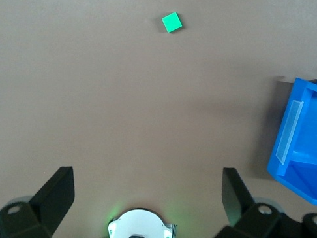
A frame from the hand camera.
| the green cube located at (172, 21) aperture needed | 4 centimetres |
